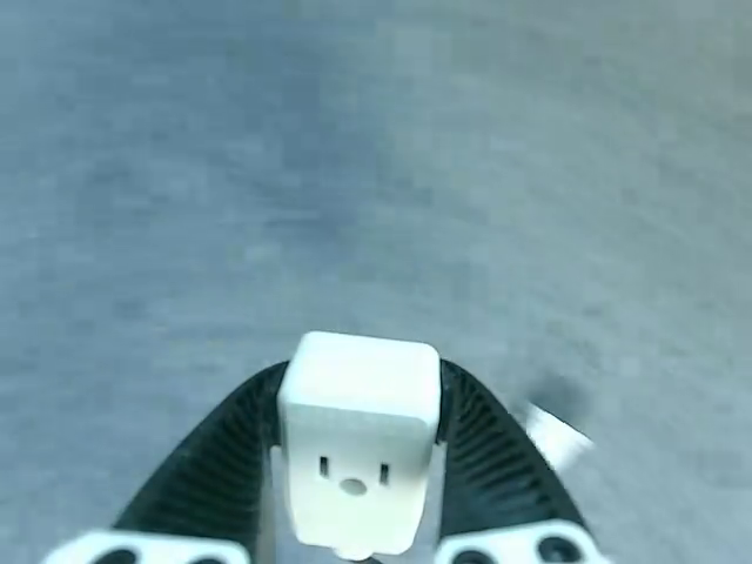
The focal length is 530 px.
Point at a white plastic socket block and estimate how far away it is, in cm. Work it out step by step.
Location: (358, 411)
Endpoints: (281, 439), (431, 456)
Apparent span = sqrt((431 - 281)^2 + (456 - 439)^2) = 151 px
Actual span: about 3.2 cm
Depth = focal length * actual span / apparent span = 530 * 3.2 / 151 = 11.2 cm
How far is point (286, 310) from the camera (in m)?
0.210
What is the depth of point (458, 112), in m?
0.212
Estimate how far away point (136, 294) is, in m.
0.202
